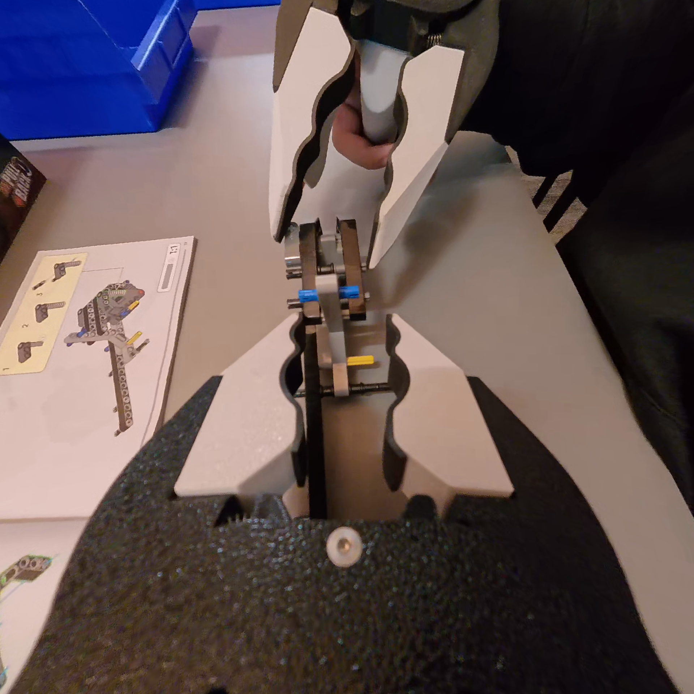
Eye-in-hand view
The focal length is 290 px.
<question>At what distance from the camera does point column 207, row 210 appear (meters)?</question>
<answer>About 0.249 m</answer>
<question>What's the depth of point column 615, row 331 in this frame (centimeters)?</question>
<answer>About 17.0 cm</answer>
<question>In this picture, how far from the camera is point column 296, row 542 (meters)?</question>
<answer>About 0.051 m</answer>
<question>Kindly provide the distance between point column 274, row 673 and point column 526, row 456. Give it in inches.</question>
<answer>About 2.5 in</answer>
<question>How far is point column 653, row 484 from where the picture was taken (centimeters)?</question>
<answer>About 14.9 cm</answer>
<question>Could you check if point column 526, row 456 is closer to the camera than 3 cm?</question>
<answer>Nope</answer>
